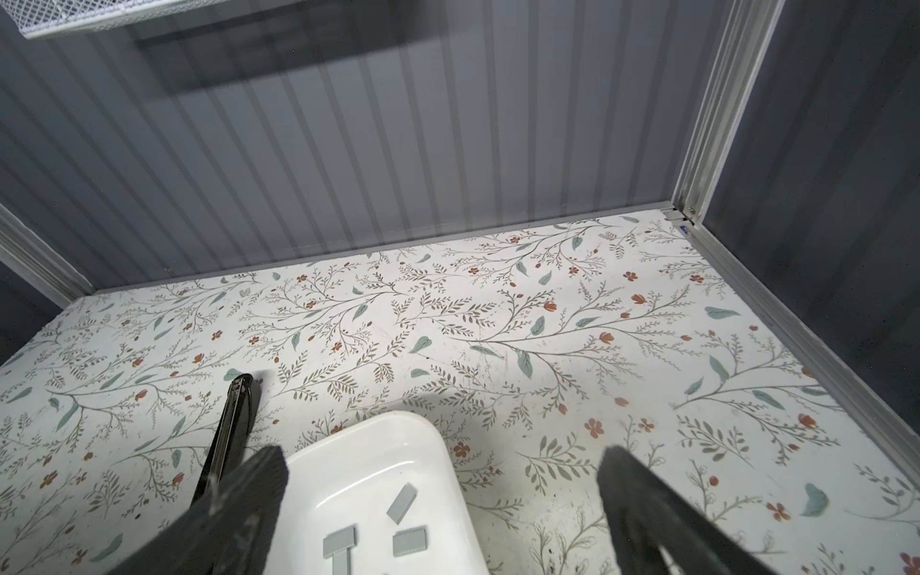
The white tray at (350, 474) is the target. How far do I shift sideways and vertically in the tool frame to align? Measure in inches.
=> Left by 3.3 in, down by 7.7 in.
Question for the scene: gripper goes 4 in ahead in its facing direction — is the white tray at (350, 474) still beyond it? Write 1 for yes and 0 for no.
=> 1
